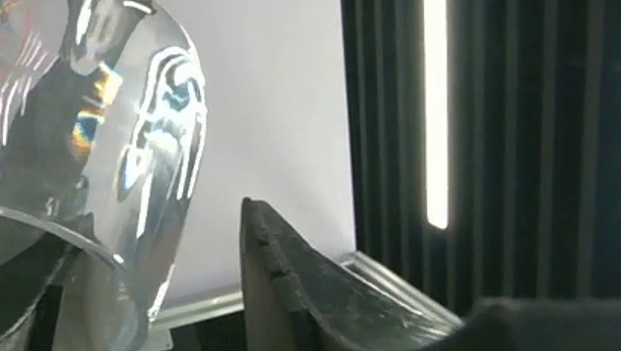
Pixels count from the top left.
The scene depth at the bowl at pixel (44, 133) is 0.11 m.
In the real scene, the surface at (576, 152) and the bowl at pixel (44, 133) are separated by 2.29 m, point to point.
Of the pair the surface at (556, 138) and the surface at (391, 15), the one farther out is the surface at (391, 15).
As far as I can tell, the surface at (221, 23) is 0.88 m from the camera.
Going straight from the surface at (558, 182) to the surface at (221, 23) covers 1.66 m.
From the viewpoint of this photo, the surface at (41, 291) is 0.08 m away.
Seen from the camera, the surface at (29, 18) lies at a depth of 0.13 m.
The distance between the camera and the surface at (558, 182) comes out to 2.27 m.
